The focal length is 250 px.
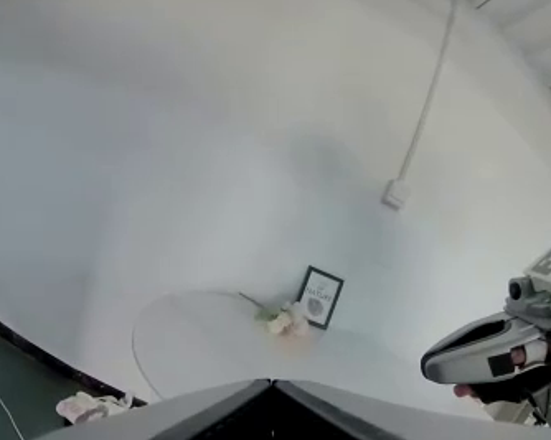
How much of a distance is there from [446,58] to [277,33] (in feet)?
2.597

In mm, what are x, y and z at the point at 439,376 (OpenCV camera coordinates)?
(140, 129, 161)

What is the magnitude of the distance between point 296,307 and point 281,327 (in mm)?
87

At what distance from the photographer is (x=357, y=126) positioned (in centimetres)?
93.0

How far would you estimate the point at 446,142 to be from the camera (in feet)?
3.167

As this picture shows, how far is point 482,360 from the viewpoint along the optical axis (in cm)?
14.0

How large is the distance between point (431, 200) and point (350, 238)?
1.335ft

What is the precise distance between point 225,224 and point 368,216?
0.550m

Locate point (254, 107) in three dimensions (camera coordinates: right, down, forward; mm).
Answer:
(-76, -416, 895)

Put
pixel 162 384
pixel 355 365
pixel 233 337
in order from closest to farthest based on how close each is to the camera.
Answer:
pixel 162 384
pixel 233 337
pixel 355 365

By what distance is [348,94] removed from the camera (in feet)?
3.030

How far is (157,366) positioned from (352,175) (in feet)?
2.849

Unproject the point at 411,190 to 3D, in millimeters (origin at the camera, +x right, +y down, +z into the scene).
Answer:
(557, -133, 955)

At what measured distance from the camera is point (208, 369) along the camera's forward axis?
0.405m

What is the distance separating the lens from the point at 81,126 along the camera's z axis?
0.839 metres

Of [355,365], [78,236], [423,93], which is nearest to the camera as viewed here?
[355,365]

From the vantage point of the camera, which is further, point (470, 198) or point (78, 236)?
point (470, 198)

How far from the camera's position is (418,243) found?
963 mm

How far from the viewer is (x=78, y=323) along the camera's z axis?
33.87 inches

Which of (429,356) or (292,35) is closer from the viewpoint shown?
(429,356)

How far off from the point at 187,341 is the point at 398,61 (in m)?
1.275

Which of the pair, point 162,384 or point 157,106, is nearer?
point 162,384

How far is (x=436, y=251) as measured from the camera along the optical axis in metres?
0.972
